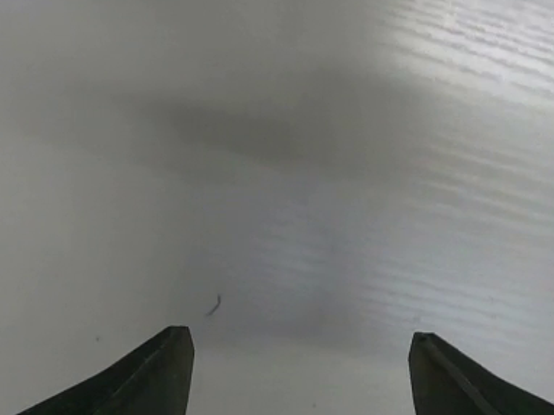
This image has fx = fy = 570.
Input: Depth reading at point (77,325)? Measure in millimeters. Tell me briefly.
Output: The depth is 221 millimetres.
Input: How far back from the lens is point (443,121)? Measure in millimeters. Tell me briefly.
Output: 182 millimetres or so.
Input: the depth at point (170,54)? Measure in millimeters. Tell me briefly.
Output: Point (170,54) sits about 185 millimetres away.
Input: Please give distance of point (390,343) from point (190,269). Measure in millimeters. Tell me briefly.
Output: My estimate is 79 millimetres.
